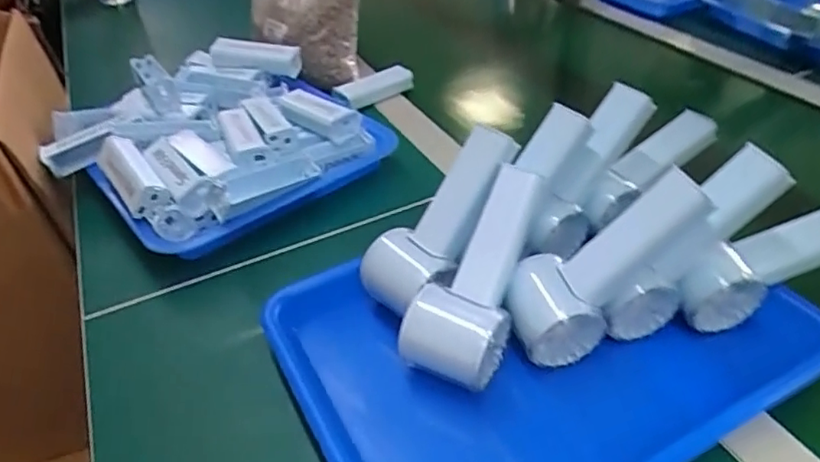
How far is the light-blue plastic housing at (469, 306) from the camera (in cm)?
39.6
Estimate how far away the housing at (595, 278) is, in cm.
38.7
